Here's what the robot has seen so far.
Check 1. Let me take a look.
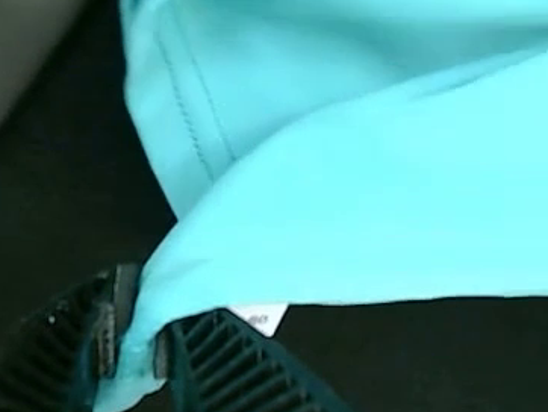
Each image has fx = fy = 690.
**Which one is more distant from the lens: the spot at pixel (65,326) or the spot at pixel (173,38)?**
spot at pixel (173,38)

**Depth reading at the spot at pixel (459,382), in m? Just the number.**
0.203

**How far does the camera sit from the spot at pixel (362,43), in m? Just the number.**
0.139

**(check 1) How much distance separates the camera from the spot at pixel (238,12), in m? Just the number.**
0.132

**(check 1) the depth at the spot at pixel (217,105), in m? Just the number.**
0.137

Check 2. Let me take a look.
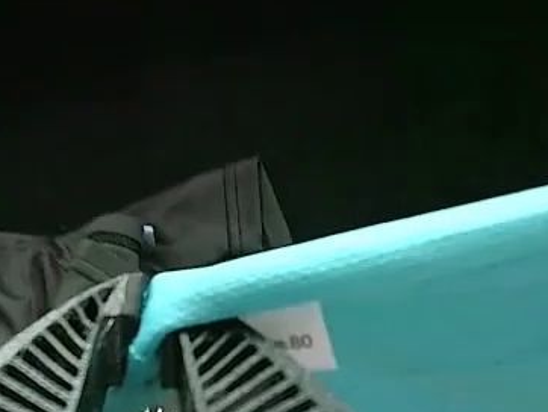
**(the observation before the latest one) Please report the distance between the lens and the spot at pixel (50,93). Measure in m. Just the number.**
0.142

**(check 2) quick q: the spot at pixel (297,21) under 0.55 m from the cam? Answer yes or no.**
yes

